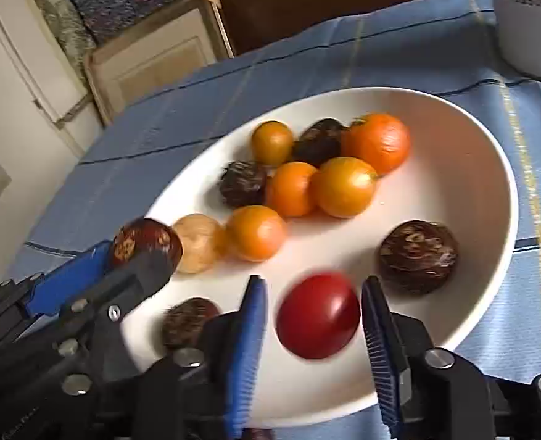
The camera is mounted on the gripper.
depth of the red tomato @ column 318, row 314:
12.0 centimetres
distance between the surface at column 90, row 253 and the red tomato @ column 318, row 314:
12.2 centimetres
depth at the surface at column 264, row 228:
22.7 centimetres
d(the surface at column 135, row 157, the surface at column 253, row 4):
79.9 centimetres
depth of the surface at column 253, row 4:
103.2 centimetres
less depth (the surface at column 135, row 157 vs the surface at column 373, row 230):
the surface at column 373, row 230
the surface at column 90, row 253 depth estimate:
17.8 centimetres
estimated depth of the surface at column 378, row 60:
37.9 centimetres
